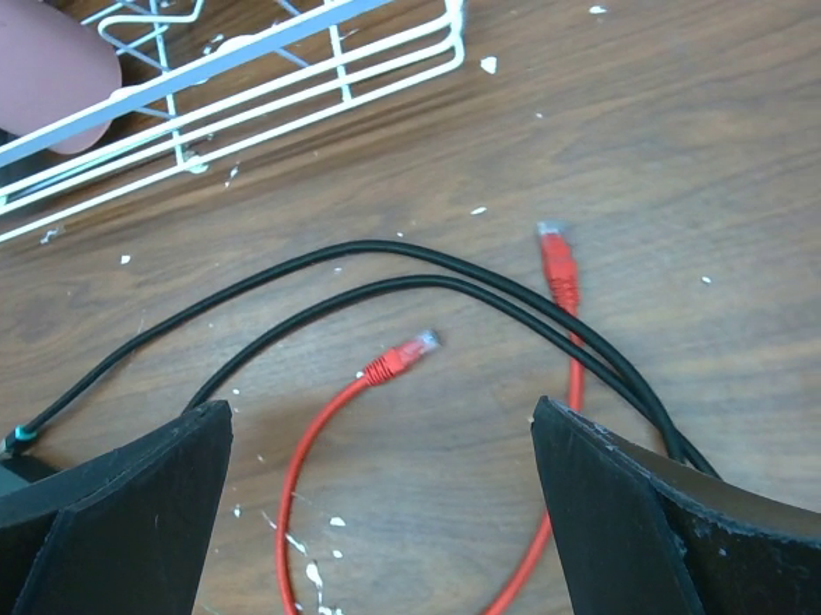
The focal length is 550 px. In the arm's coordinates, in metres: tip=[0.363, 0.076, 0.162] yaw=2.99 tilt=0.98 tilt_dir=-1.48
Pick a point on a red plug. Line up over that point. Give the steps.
Red plug: pixel (396, 359)
Where the gripper would land: (477, 394)
Offset right in the picture ≈ -0.041 m
Offset up in the picture ≈ 0.018 m
Picture right, in the arm's axes = (cos(yaw), sin(yaw)) = (cos(2.99), sin(2.99)) = (-0.989, 0.151)
Picture up, in the arm's axes = (-sin(yaw), cos(yaw)) = (-0.151, -0.989)
Move = offset right · picture right + offset up · picture up = -0.041 · (-0.989, 0.151) + 0.018 · (-0.151, -0.989) = (0.038, -0.024) m
New position = tip + move = (0.363, 0.076) + (0.038, -0.024) = (0.401, 0.052) m
Distance to move = √(0.038² + (-0.024)²) = 0.045 m
Lined up to begin with (within 0.02 m)? 0.045 ≥ 0.02, so no
